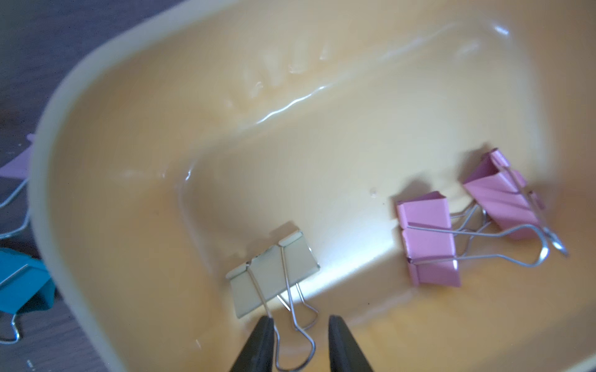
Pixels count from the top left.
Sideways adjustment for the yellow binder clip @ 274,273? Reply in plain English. 1.5 cm left.
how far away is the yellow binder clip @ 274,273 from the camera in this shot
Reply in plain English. 12.5 cm from the camera.
